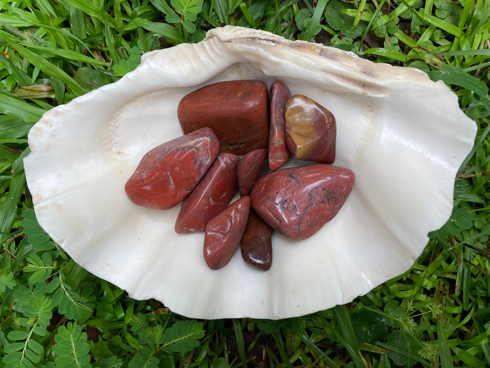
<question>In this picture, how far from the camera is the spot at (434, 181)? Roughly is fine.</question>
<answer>172 millimeters.</answer>
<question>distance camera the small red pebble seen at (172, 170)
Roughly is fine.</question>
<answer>182 millimeters.</answer>
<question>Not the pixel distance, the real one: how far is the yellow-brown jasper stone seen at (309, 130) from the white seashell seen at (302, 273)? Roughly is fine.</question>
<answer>63 millimeters.</answer>
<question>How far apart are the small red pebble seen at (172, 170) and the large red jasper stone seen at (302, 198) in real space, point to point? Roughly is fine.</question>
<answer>55 millimeters.</answer>
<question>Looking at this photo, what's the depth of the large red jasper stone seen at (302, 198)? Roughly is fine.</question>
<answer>181 millimeters.</answer>
